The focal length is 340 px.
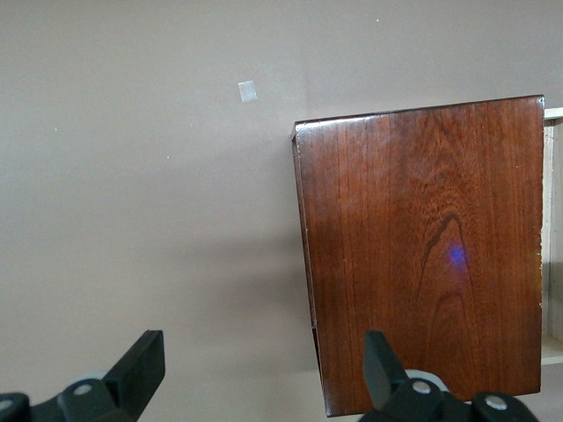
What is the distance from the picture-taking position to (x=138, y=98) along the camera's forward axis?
0.54 meters

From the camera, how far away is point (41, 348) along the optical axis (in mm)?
604

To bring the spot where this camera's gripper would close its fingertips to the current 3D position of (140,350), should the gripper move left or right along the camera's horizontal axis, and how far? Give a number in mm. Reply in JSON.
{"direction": "left", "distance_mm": 46}

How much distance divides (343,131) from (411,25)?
1.008 ft

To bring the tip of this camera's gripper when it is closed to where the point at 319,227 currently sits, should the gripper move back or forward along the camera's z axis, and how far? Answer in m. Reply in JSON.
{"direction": "forward", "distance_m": 0.196}

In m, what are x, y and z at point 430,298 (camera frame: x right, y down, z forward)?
(0.162, 0.093, 0.376)

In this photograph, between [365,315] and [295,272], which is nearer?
[365,315]

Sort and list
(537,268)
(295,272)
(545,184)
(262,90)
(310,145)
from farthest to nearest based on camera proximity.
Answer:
(295,272) > (262,90) > (545,184) > (537,268) > (310,145)

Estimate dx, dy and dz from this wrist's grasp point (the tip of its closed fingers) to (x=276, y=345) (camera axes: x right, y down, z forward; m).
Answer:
(-0.003, 0.171, 0.444)

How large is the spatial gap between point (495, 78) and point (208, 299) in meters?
0.60

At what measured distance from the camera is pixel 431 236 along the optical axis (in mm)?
364

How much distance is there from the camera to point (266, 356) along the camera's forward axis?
0.61 m

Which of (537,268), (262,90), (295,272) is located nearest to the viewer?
(537,268)

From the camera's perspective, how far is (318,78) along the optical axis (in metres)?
0.54

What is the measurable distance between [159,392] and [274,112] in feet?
1.77

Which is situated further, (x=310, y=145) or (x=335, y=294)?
(x=335, y=294)

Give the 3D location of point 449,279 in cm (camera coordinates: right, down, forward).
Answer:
(18.1, 7.1, 37.2)

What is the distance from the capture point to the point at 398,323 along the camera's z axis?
0.38m

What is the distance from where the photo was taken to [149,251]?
57.7cm

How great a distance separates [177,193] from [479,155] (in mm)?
435

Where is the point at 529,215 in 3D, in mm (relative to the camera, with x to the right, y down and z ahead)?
(262, 1, 361)

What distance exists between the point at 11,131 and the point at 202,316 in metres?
0.43

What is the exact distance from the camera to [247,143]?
1.805 ft

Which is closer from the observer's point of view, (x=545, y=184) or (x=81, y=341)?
(x=545, y=184)

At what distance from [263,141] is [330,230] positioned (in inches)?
9.71

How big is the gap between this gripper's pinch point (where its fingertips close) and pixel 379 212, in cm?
23.3

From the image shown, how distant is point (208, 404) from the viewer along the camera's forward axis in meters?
0.63
